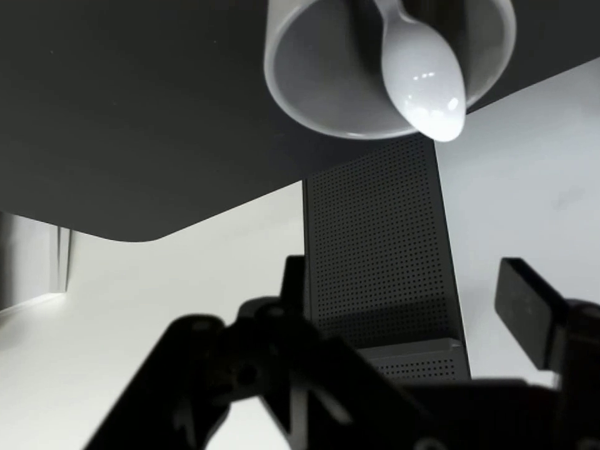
distance camera to the white spoon at column 422, row 75 ... 0.157m
the perforated dark panel at column 381, row 244 camera distance ... 0.876m
depth to the surface at column 459, row 145 ... 0.839m
the surface at column 132, row 172 camera distance ... 0.483m
range to the surface at column 117, row 255 ... 1.479m
the surface at column 34, row 143 depth ... 0.430m
true distance the white spoon at column 422, row 75 to the surface at column 597, row 269 ... 0.657m
distance from camera to the surface at column 585, row 235 ... 0.683m
